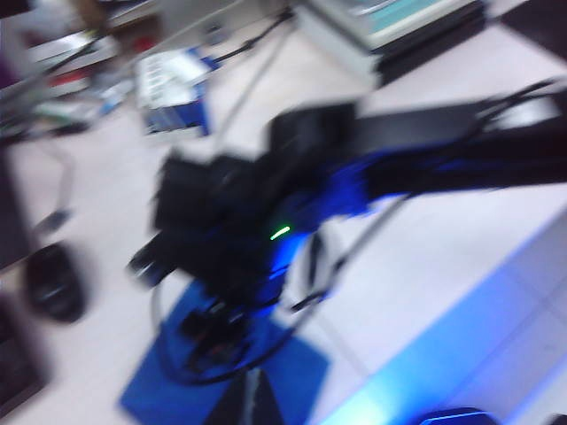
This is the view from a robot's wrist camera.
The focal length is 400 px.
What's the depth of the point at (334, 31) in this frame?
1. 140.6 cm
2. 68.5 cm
2

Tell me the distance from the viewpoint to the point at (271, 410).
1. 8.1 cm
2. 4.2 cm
1

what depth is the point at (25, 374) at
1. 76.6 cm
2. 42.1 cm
2

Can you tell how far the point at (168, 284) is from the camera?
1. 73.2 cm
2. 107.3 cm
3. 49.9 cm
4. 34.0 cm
3

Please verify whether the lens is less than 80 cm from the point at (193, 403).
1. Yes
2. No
1

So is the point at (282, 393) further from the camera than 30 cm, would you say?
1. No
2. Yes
2

